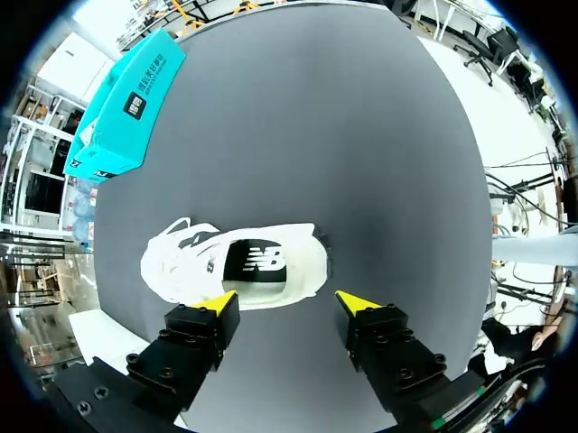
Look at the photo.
The point at [200, 96] has a depth from the camera of 0.313 m.
The camera is separated from the black logo-printed insole at [256, 262] by 0.215 m.
The camera sees the point at [360, 138] at a depth of 0.244 m.
The point at [361, 280] and the black logo-printed insole at [256, 262] sit about 0.135 m from each other.
The point at [378, 259] appears at a camera distance of 0.225 m.
